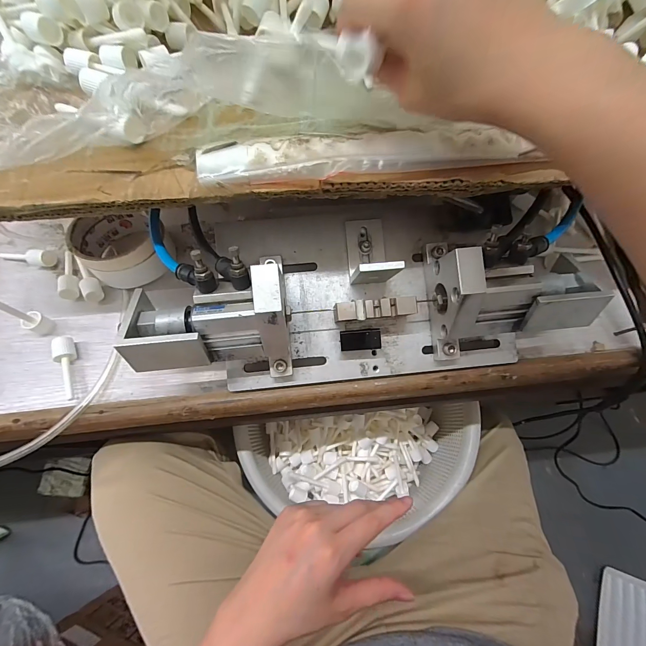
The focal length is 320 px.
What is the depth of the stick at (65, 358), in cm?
31.3
